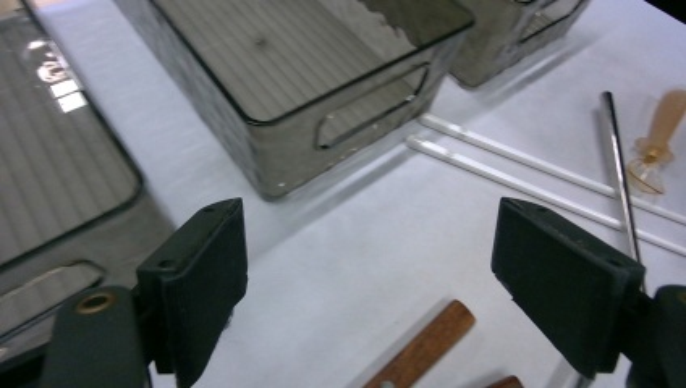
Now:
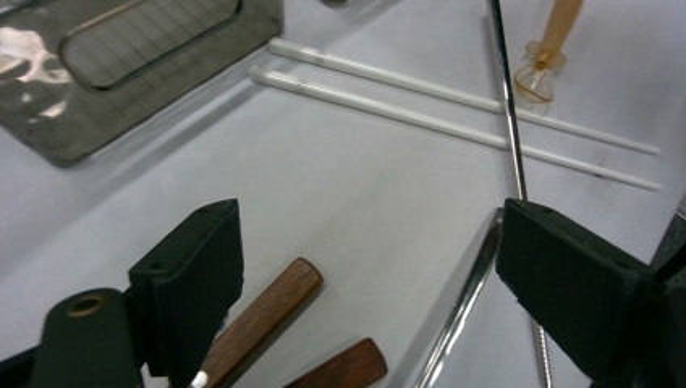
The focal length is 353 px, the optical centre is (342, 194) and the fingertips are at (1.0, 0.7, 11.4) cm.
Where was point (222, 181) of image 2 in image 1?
[388, 228]
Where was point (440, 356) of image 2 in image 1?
out of view
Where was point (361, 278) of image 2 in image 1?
[502, 324]
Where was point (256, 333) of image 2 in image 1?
[427, 357]
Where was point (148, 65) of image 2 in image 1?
[353, 132]
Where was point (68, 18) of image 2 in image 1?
[335, 106]
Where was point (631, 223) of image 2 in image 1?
out of view
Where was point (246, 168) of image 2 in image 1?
[407, 219]
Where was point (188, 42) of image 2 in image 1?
[378, 117]
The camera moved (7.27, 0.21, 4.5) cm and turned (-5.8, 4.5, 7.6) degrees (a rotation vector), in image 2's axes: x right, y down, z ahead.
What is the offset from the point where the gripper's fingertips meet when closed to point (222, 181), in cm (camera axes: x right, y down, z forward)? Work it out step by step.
Same point in image 1: (388, 228)
Lens distortion: small
With the camera's turn undone = (388, 228) rotated by (5.8, -4.5, -7.6) degrees = (362, 188)
Disparity in x = 362 - 222 = 140 px
Pixels from centre = 362 - 342 = 20 px
Depth = (focal length * move right - pixels from centre * move ahead) / disparity = (353 * 7.27 - 20 * 4.5) / 140 = (2566.31 - 90) / 140 = 2476.31 / 140 = 17.7 cm
Right of the camera = (x - centre x) * depth / focal length = (222 - 342) * 17.7 / 353 = -6.0 cm
Down from the camera = (y - centre y) * depth / focal length = (181 - 194) * 17.7 / 353 = -0.7 cm
From the fingertips = (right, down, depth) - fingertips = (-6.0, -0.7, 17.7) - (1.0, 0.7, 11.4) = (-7.0, -1.4, 6.3) cm
Would closing now pinch that exact spot? no
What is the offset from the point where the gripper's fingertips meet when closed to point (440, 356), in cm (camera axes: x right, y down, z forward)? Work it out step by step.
Same point in image 1: out of view, so can't triangulate
Depth by eye ≈ 15.5 cm
Right of the camera = (x - centre x) * depth / focal length = (440 - 342) * 15.5 / 353 = 4.3 cm
Down from the camera = (y - centre y) * depth / focal length = (356 - 194) * 15.5 / 353 = 7.1 cm
From the fingertips = (right, down, depth) - fingertips = (4.3, 7.1, 15.5) - (1.0, 0.7, 11.4) = (3.3, 6.4, 4.1) cm
Would closing now pinch that exact spot? no
